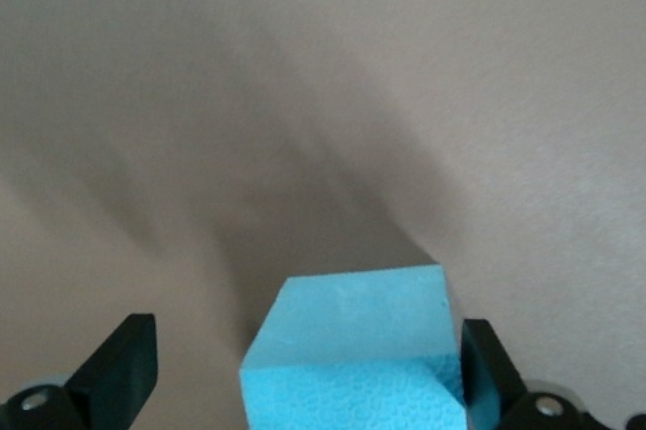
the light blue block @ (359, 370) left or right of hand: right
